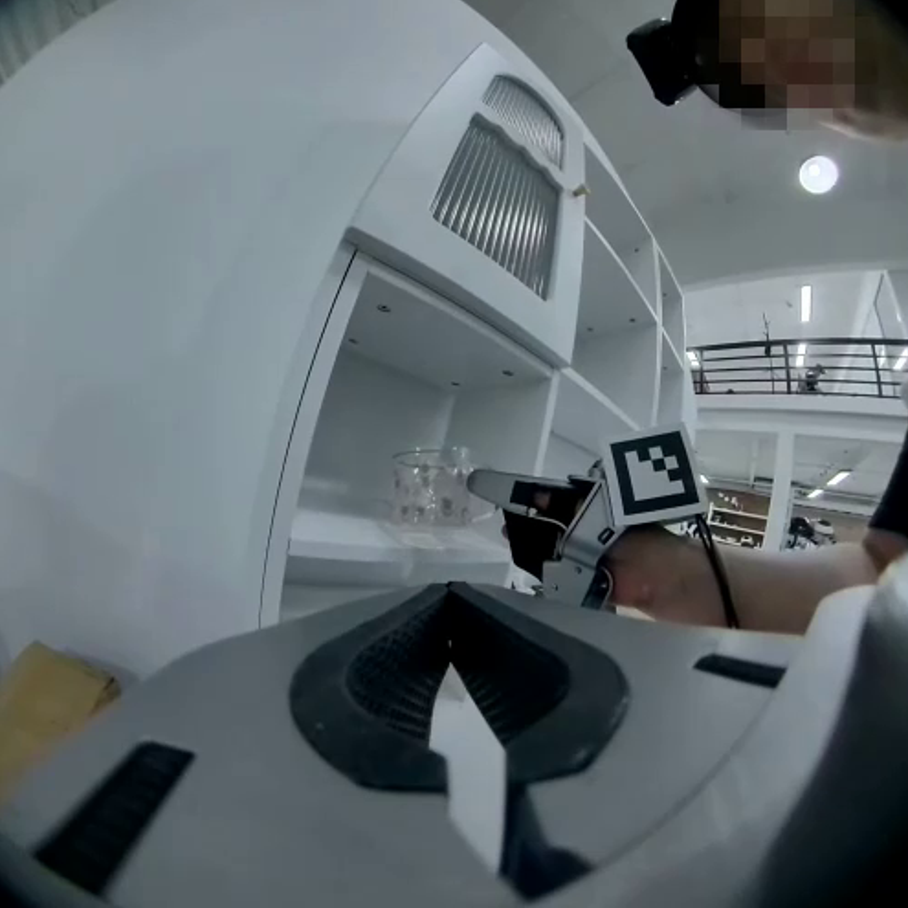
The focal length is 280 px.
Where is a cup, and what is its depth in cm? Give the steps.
Pixel: (428, 487)
Endpoints: (433, 450), (433, 525)
Span in the image = 525 - 450 = 75 px
Actual span ≈ 7.7 cm
Depth = focal length × actual span / span in the image = 280 × 7.7 / 75 = 28.7 cm
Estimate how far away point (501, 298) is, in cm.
26.8
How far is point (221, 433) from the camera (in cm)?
16.7
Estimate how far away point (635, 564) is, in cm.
16.3
